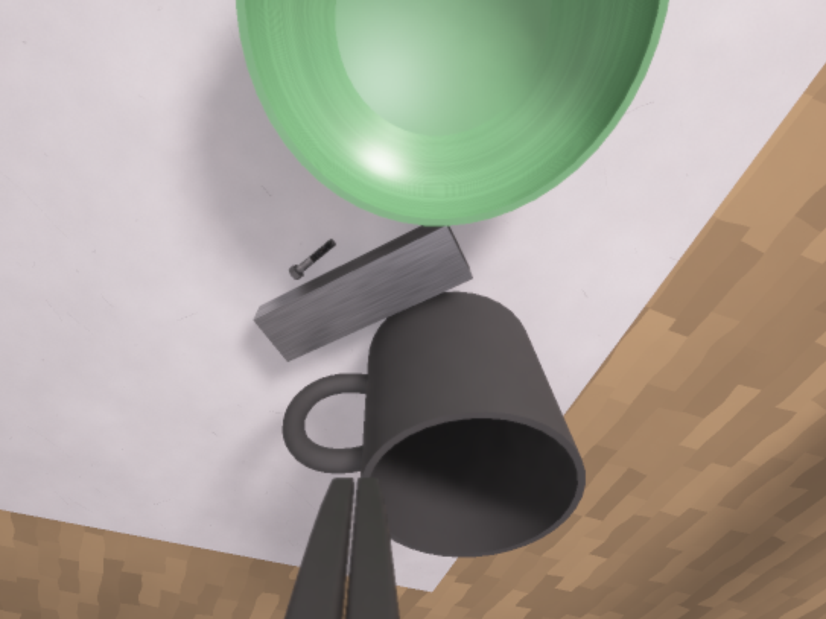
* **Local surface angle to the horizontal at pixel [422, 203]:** 59 degrees
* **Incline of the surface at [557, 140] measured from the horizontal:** 49 degrees
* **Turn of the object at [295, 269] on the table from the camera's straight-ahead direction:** 55 degrees
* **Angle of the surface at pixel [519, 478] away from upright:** 0 degrees
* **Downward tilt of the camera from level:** 58 degrees
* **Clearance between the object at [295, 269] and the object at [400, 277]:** 4 mm
